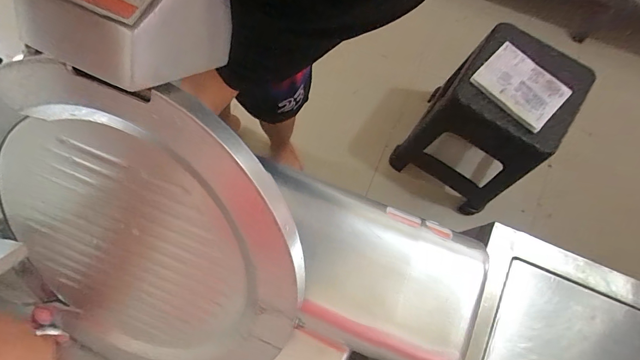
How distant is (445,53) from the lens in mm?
1423

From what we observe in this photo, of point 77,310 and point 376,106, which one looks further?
point 376,106

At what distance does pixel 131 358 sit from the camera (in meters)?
0.395

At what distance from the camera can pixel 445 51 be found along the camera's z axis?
56.04 inches

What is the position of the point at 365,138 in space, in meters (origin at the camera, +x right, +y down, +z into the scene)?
(0.183, -0.166, 1.457)

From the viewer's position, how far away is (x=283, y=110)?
2.712ft

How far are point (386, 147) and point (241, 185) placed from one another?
122.2cm

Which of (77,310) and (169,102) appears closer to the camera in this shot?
(169,102)

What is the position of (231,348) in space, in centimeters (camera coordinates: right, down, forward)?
(-8.0, 15.2, 32.8)

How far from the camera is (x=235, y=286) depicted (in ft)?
0.979

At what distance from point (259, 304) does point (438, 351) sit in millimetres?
186

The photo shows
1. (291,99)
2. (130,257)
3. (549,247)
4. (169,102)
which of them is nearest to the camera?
(169,102)

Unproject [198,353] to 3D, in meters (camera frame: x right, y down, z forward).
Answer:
(-0.120, 0.171, 0.356)

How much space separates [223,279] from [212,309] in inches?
1.54

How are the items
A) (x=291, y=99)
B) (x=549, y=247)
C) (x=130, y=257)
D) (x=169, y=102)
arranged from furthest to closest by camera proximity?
1. (x=291, y=99)
2. (x=549, y=247)
3. (x=130, y=257)
4. (x=169, y=102)

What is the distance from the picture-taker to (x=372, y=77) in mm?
1508

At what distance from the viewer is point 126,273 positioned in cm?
34.5

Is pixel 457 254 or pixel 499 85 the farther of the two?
pixel 499 85

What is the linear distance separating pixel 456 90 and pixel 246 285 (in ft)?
2.759

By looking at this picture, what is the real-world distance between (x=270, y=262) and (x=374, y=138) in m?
1.224

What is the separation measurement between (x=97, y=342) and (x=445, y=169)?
126.3 centimetres

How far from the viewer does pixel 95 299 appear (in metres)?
0.373

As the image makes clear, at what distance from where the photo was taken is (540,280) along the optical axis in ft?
1.723
